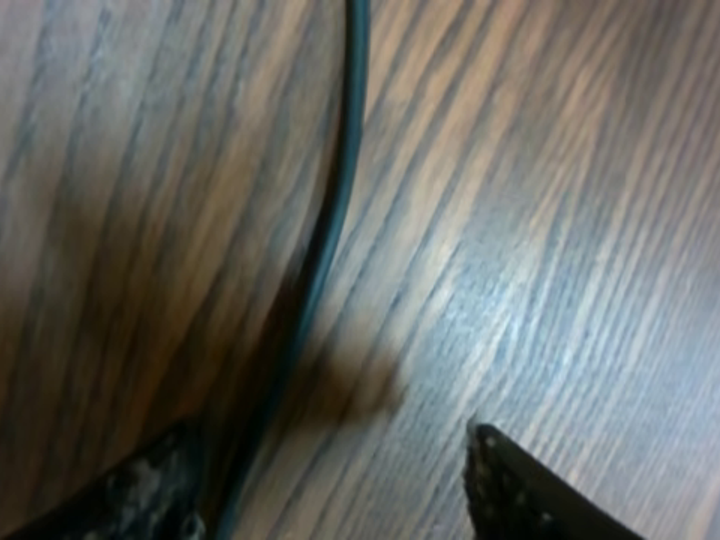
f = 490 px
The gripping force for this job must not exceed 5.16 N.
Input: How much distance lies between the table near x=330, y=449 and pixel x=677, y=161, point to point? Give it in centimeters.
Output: Roughly 11 centimeters
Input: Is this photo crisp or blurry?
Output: Blurry
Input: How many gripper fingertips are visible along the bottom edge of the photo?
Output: Two gripper fingertips are visible.
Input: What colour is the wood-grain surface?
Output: The wood-grain surface is brown with darker streaks.
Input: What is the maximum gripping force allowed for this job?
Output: 5.16 N
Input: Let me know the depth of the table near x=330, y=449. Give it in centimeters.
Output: Roughly 11 centimeters
